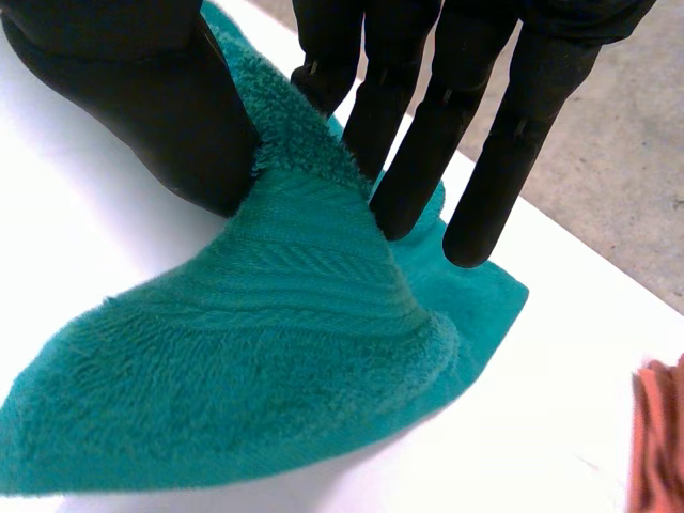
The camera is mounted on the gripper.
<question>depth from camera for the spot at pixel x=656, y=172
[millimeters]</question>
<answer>520</answer>
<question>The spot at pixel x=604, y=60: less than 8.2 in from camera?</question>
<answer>No</answer>
